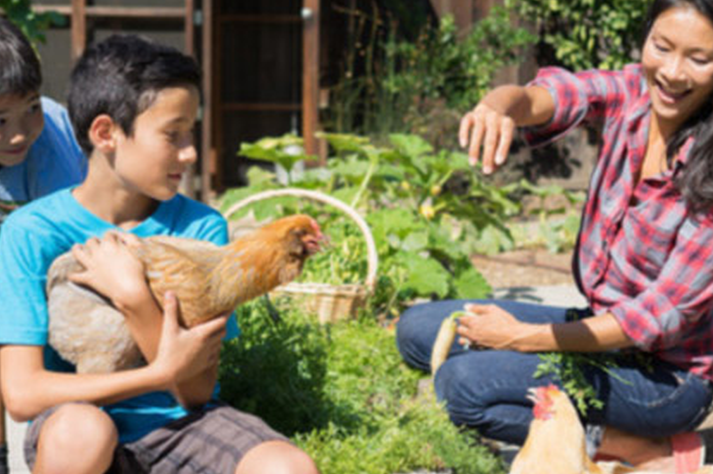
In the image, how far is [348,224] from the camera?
5.41 meters

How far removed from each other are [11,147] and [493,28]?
27.2ft

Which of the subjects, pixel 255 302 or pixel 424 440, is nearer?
pixel 424 440

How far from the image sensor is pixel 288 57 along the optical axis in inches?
418

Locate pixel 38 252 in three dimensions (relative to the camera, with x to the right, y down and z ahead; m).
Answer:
(-0.66, 0.03, 2.43)

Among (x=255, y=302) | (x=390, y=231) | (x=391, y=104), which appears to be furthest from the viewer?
(x=391, y=104)

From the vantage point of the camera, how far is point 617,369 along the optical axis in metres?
3.13

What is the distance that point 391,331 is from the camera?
4315mm

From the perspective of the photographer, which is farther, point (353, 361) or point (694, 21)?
point (353, 361)

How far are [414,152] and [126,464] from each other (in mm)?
3508

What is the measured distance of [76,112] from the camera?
8.12ft

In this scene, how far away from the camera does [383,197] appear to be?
7738 millimetres

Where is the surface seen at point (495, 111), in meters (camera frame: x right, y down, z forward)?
(0.34, -0.31, 2.81)

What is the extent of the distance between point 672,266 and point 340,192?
9.93 feet

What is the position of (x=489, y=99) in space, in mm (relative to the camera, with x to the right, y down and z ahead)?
(339, -350, 2935)

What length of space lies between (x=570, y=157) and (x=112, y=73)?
354 inches

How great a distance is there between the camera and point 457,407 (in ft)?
10.9

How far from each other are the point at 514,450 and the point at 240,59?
731 cm

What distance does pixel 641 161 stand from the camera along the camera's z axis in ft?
10.5

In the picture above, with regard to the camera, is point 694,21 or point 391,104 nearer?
point 694,21

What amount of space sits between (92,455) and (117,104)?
0.70m

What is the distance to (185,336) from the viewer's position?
229 centimetres

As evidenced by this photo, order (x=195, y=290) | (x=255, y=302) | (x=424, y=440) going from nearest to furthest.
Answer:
1. (x=195, y=290)
2. (x=424, y=440)
3. (x=255, y=302)
